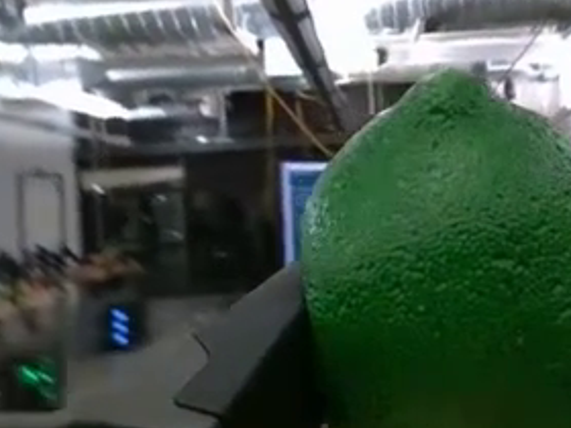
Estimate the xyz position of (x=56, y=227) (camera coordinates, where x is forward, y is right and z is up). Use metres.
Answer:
(5.200, -1.647, -0.088)

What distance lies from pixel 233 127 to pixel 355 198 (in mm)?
5323

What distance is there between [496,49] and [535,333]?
5118 mm

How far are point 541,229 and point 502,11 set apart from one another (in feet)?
15.800

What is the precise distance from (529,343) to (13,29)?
5.006 meters

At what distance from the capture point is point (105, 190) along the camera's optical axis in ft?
17.870

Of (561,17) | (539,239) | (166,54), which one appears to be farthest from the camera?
(166,54)

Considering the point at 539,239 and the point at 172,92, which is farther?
the point at 172,92

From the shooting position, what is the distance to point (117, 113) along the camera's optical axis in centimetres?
543.7

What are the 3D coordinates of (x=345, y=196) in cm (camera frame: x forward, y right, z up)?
(8.8, 0.8, 0.2)

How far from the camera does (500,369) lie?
78 millimetres

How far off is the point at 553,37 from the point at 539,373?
5147mm

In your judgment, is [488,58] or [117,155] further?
[117,155]

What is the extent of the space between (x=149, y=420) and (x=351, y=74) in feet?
17.349

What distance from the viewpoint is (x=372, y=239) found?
83 mm

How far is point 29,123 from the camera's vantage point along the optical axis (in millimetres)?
5208

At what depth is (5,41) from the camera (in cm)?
473.9

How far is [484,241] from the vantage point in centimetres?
7.8

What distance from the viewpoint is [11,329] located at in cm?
478.9

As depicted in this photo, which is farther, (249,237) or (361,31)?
(249,237)

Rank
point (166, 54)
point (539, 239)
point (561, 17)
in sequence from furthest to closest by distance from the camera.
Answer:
point (166, 54)
point (561, 17)
point (539, 239)

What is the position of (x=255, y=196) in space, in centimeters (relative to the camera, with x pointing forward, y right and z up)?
(533.1, -21.1, 14.1)

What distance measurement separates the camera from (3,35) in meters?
4.642
